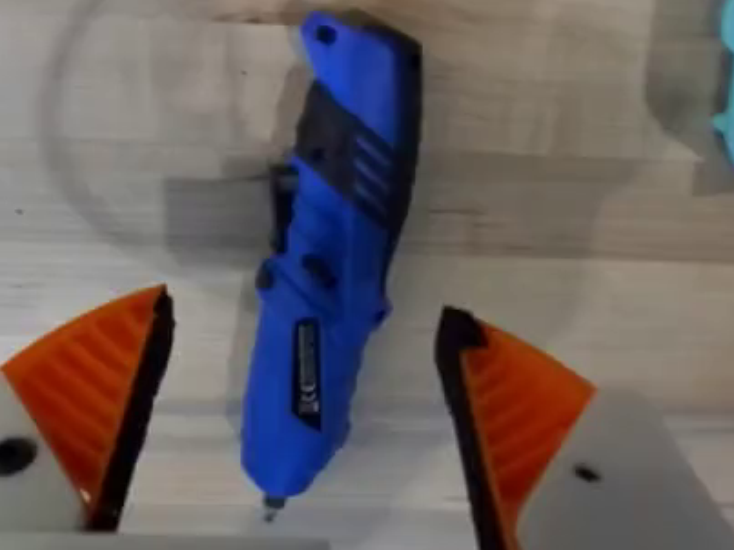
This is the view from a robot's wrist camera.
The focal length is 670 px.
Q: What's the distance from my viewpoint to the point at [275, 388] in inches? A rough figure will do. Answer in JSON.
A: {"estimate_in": 11}
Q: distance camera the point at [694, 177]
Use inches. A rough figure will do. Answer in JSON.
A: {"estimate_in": 12}
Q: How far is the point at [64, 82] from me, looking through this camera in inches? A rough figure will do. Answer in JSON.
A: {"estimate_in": 10}
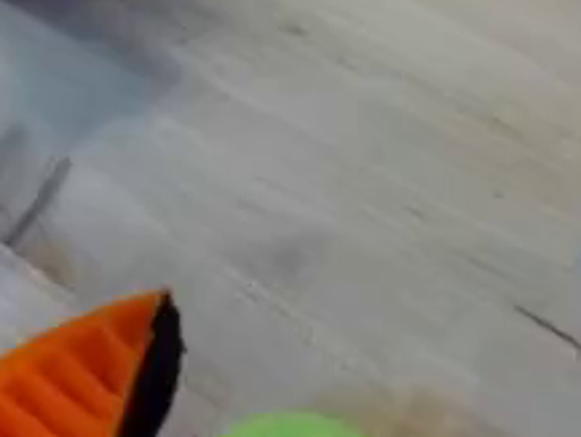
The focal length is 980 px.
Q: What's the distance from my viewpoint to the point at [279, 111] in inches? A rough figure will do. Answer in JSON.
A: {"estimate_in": 16}
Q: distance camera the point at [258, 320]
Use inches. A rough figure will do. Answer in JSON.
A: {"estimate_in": 15}
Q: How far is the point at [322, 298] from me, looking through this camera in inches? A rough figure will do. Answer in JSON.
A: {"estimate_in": 15}
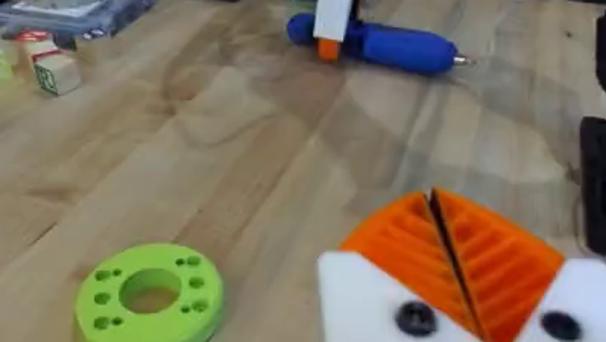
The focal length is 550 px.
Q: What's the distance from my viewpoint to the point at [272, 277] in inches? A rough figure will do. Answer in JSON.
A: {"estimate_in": 15}
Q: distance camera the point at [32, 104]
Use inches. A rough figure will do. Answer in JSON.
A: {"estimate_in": 22}
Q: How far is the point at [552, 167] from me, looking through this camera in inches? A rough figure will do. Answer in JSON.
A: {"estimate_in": 20}
